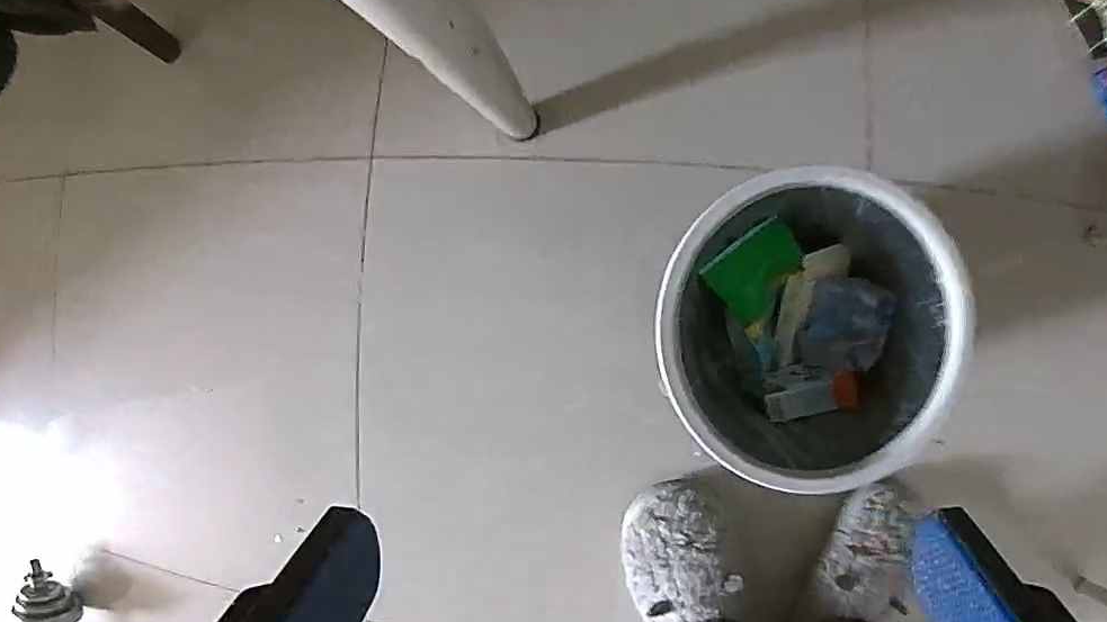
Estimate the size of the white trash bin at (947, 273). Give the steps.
Real size ≈ 25.2 cm
Edges: (760, 488), (861, 170)
Apparent size = √((861 − 760)² + (488 − 170)²) = 334 px
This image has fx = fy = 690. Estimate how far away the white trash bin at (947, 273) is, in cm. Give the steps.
Depth = focal length × real size ÷ apparent size = 690 × 25.2 ÷ 334 = 52.1 cm
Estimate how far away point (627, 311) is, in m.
0.764
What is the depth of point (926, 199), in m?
0.754
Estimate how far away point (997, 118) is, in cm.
75.1
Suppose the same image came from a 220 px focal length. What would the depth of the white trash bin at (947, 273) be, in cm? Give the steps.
Depth = focal length × real size ÷ apparent size = 220 × 25.2 ÷ 334 = 16.6 cm
